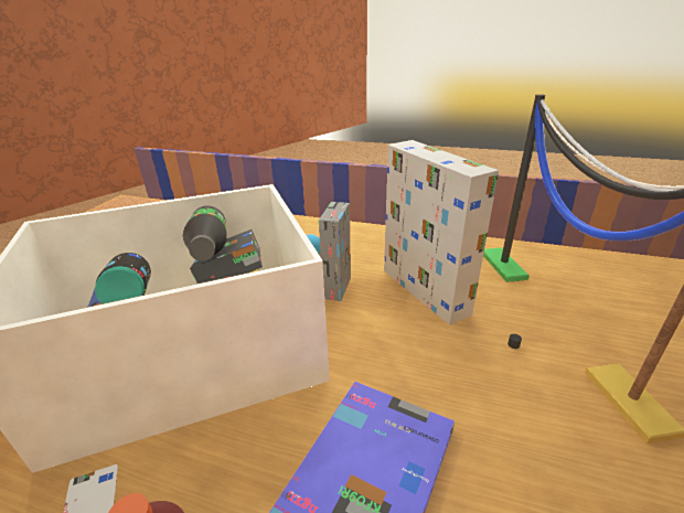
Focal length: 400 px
Work out how far the box located at (335, 249) is from point (349, 328). In centimetres, please.
Close to 14.6 centimetres.
Work out how far point (159, 423) is from the bottle located at (204, 233). In centimetres, please.
Close to 26.7 centimetres.
Work out how far the jar located at (123, 278) is from point (205, 456). In centimetres, please.
Close to 25.5 centimetres.
Work out how far point (35, 255) is from point (401, 439). In centimetres, please.
Close to 62.0 centimetres.
